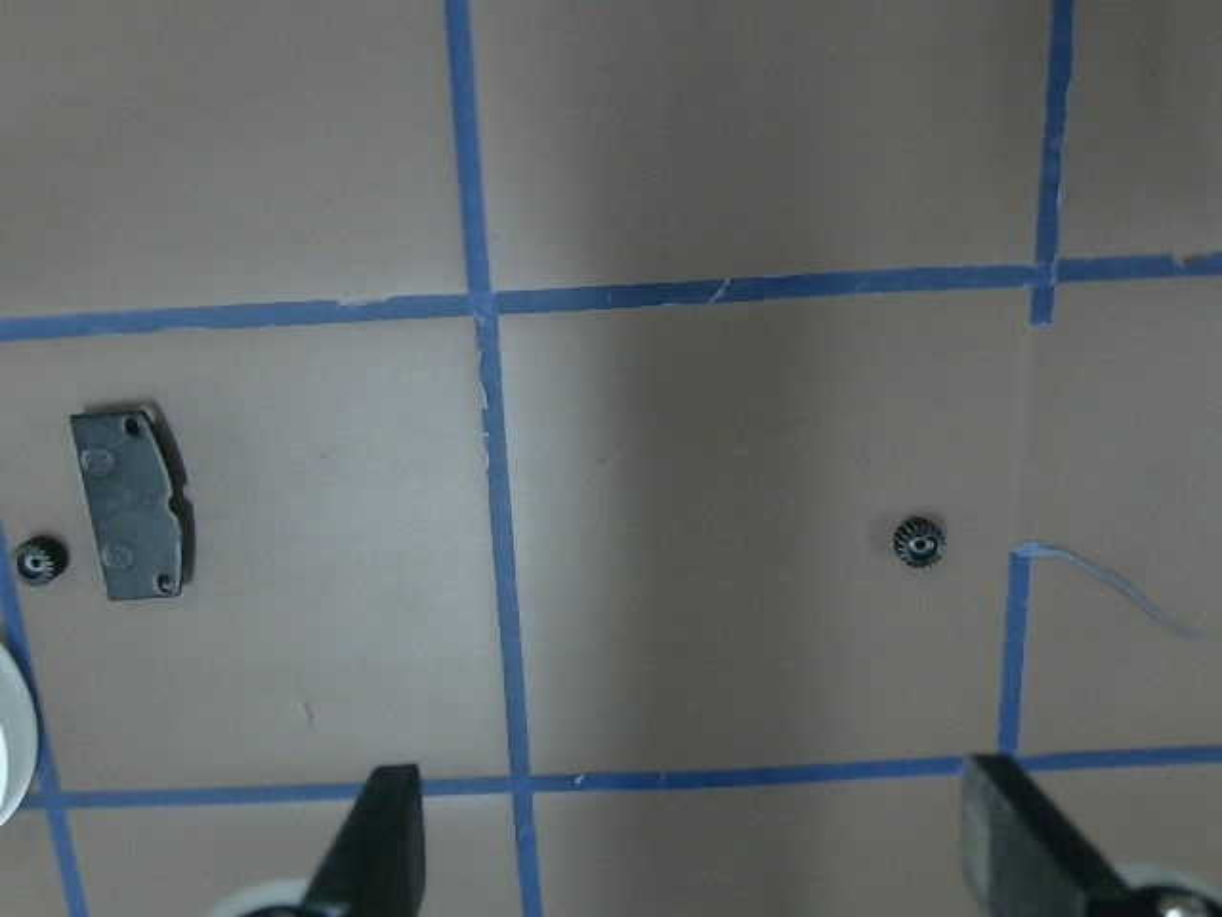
Set the gripper width for the gear at x=919, y=543: how wide is it, in mm? 22
Looking at this photo, what's the depth of the gear at x=919, y=543, in mm? 409
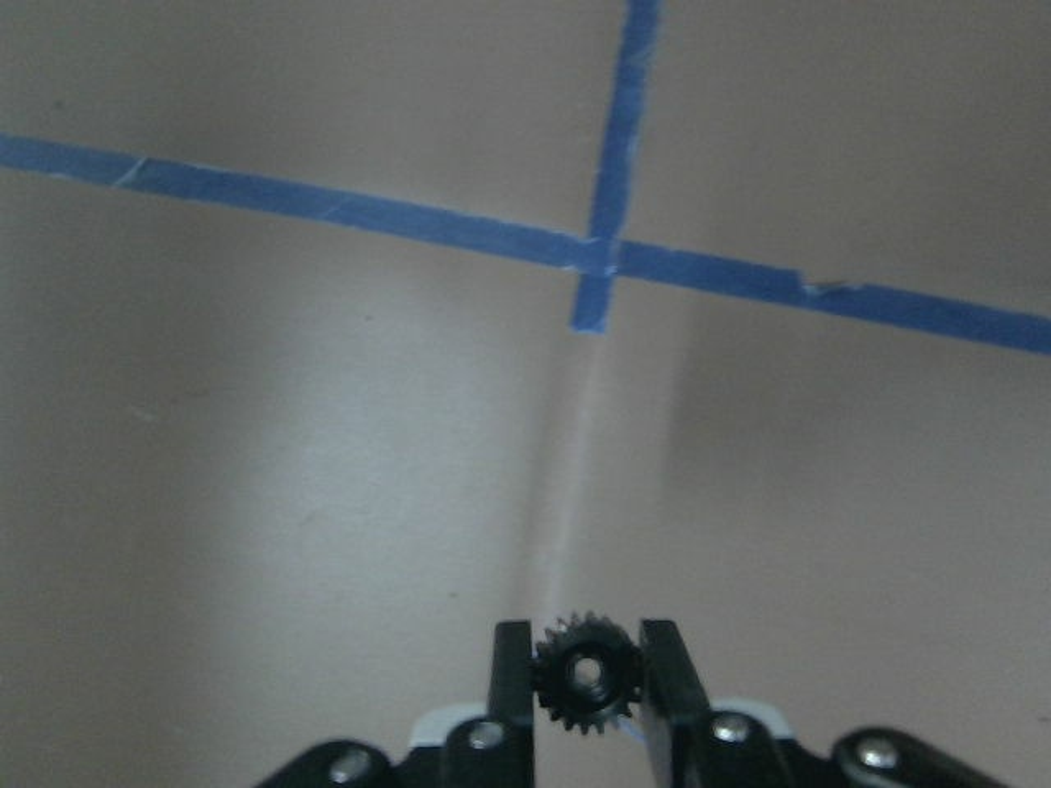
Looking at this photo, what's the depth of the gear at x=588, y=664, in mm? 143
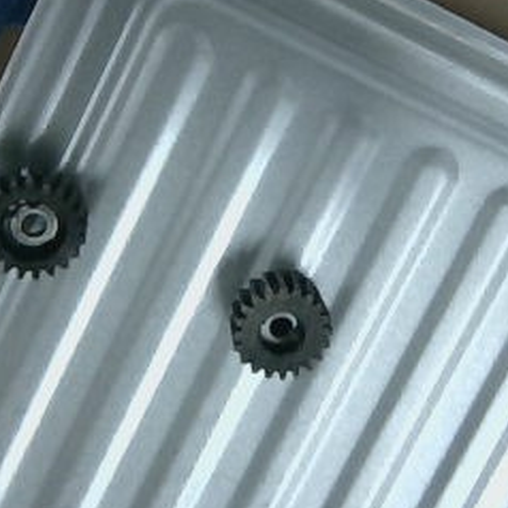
Looking at this photo, what's the depth of the gear at x=280, y=319, in mm? 213
